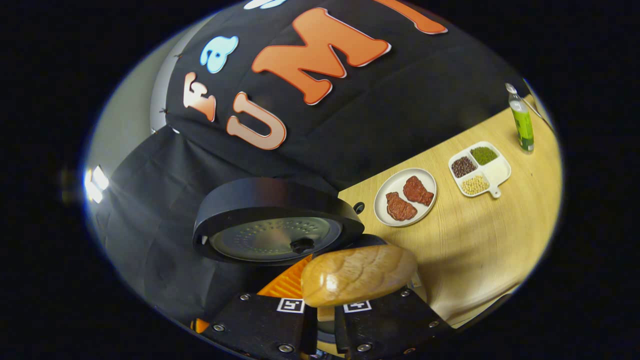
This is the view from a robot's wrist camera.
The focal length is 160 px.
### Depth order question: does the spot at pixel column 316, row 70 come after the spot at pixel column 267, row 120 going away from the camera? (Y/N)
N.

### between the spot at pixel column 249, row 174 and the spot at pixel column 246, row 109 which is further from camera
Use a full sentence.
Of the spot at pixel column 249, row 174 and the spot at pixel column 246, row 109, the more distant from the viewpoint is the spot at pixel column 249, row 174.

### What's the length of the vector from the spot at pixel column 267, row 120 to the spot at pixel column 249, row 174? Roughly is fine. Use a full sentence.
The segment joining the spot at pixel column 267, row 120 and the spot at pixel column 249, row 174 has a length of 44 cm.

### i need the depth for the spot at pixel column 387, row 196
Roughly is fine. Use a full sentence.
The spot at pixel column 387, row 196 has a depth from the camera of 49 cm.

### Checking: how far is the spot at pixel column 296, row 149 from my camera right now? Roughly is fine. Use a full sentence.
The distance from the camera to the spot at pixel column 296, row 149 is 65 cm.

